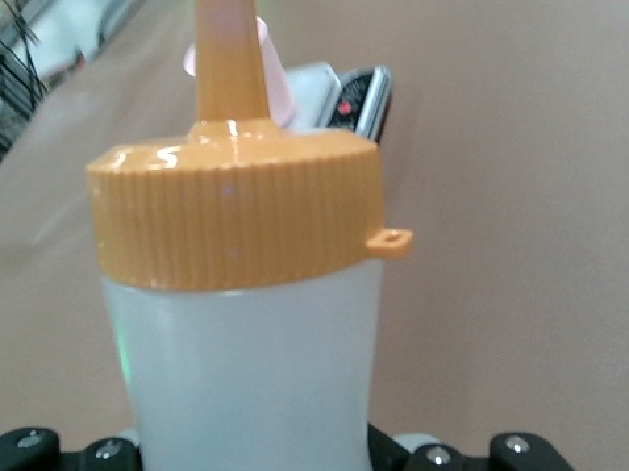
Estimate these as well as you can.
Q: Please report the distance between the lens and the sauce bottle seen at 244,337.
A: 8.9 cm
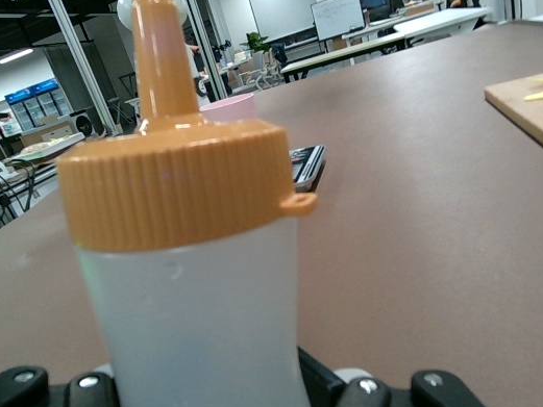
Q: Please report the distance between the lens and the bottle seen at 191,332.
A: 9.0 cm
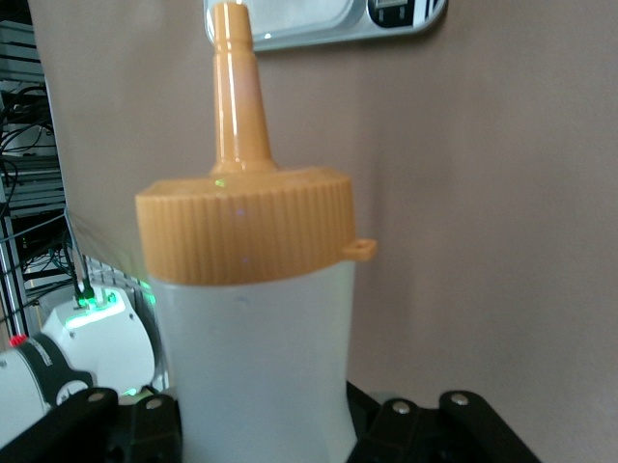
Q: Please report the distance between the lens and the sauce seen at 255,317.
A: 10.3 cm
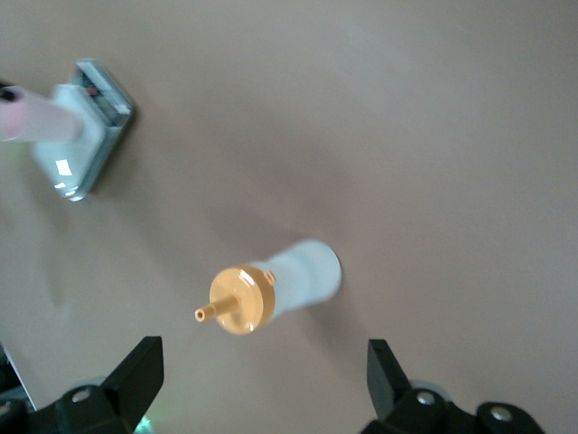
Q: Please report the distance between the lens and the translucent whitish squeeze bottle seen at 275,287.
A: 27.7 cm
